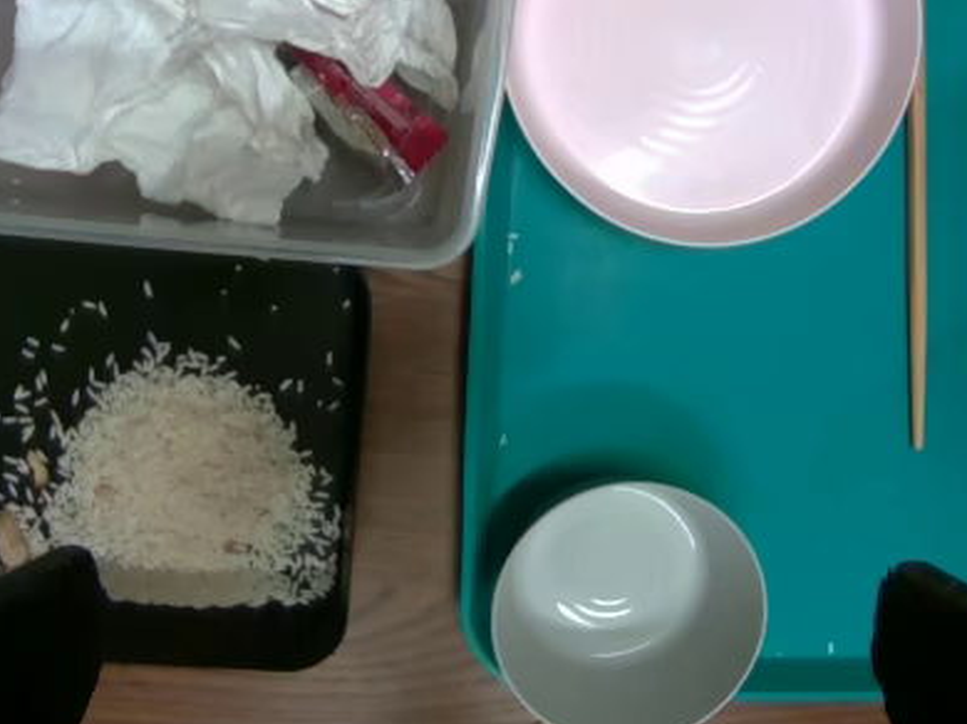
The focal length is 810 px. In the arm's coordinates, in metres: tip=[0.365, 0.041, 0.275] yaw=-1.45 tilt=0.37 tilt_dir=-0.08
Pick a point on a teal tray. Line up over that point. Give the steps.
Teal tray: at (789, 383)
Going straight down, the gripper lands at: (444, 325)
Error right in the image: about 0.166 m
Error up in the image: about -0.028 m
Image right, in the arm's axes = (cos(yaw), sin(yaw)) = (cos(-1.45), sin(-1.45)) = (0.121, -0.993)
Image up, in the arm's axes = (-sin(yaw), cos(yaw)) = (0.993, 0.121)
Move = error right * image right + error up * image up = 0.166 * (0.121, -0.993) + (-0.028) * (0.993, 0.121) = (-0.008, -0.168) m
Goal = tip + move = (0.365, 0.041) + (-0.008, -0.168) = (0.357, -0.127) m
Distance to move = sqrt((-0.008)^2 + (-0.168)^2) = 0.168 m
Lined up before the move (within 0.02 m)? 0.168 >= 0.02, so no
